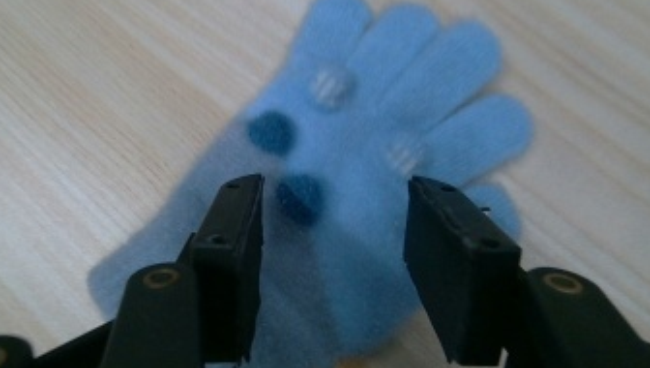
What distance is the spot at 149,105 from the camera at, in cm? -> approx. 12.6 cm
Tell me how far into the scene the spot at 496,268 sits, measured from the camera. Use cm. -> approx. 6.8 cm
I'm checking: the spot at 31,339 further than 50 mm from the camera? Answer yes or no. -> yes
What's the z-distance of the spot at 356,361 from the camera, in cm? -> approx. 11.5 cm
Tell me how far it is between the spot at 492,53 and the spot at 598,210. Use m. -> approx. 0.054 m
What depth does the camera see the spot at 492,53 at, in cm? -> approx. 12.5 cm
